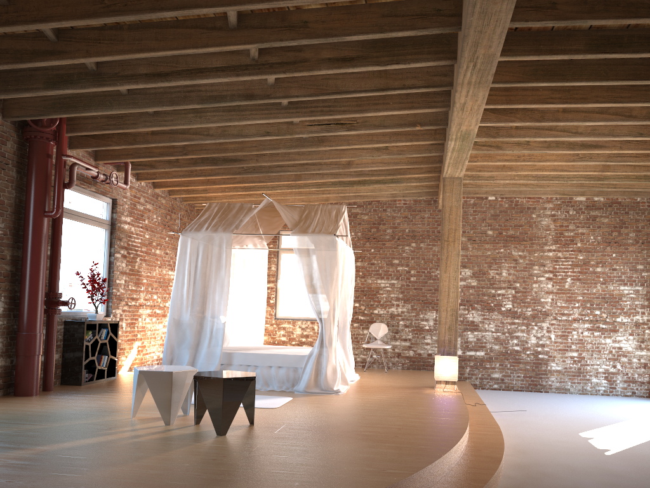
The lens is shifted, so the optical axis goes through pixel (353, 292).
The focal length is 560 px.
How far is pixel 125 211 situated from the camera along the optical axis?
8800 mm

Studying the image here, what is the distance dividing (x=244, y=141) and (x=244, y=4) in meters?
3.69

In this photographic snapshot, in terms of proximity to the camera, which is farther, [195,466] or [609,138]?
[609,138]

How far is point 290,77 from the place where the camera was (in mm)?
5821

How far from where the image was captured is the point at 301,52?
205 inches

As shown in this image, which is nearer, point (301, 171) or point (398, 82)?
point (398, 82)

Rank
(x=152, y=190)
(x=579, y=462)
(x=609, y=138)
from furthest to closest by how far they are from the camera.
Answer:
(x=152, y=190)
(x=609, y=138)
(x=579, y=462)

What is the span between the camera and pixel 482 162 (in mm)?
8444

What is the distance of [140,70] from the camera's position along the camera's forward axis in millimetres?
5396

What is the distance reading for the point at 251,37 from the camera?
465 centimetres

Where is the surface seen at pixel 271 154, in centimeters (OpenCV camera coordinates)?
(-120, -203, 824)

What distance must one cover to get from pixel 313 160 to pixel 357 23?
367cm

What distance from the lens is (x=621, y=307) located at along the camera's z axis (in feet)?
34.1

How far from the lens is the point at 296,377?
24.5 ft

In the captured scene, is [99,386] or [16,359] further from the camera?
[99,386]

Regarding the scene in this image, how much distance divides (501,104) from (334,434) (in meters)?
3.94

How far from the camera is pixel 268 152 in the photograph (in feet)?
25.2

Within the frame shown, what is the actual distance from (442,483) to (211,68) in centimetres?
424

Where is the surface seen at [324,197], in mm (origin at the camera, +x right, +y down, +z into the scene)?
(-568, -1875, 11118)

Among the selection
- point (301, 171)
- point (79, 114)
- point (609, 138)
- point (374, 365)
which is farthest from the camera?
point (374, 365)

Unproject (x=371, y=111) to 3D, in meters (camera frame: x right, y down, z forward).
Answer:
(0.20, -2.03, 6.30)

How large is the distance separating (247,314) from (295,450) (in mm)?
5362

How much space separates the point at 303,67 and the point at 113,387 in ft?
15.5
